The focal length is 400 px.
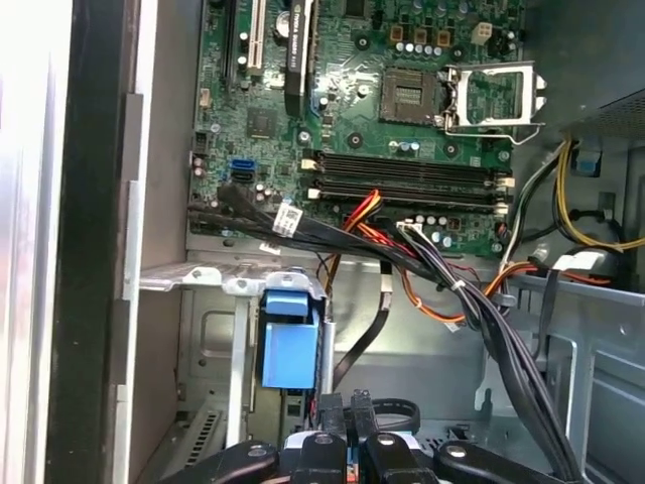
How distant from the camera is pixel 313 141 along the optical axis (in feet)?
0.990

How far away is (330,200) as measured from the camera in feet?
0.982

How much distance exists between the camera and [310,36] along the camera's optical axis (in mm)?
231

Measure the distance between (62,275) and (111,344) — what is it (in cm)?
3.0

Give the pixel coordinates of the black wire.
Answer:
(377, 323)

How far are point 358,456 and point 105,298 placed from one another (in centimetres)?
10.0

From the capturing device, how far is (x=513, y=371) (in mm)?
215

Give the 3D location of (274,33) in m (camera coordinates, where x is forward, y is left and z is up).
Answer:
(0.293, 0.034, 0.157)

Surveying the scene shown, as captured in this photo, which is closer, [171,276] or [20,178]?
[171,276]

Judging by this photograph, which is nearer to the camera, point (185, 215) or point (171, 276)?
point (171, 276)

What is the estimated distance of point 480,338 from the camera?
1.098 ft

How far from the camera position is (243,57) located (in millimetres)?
287

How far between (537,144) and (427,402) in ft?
0.752

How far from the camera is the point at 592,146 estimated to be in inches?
12.39

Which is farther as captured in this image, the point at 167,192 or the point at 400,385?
the point at 400,385

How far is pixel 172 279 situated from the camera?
170mm

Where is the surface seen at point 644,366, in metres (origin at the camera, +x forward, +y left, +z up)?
(0.184, -0.151, -0.056)

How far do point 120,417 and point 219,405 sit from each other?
17.1 centimetres
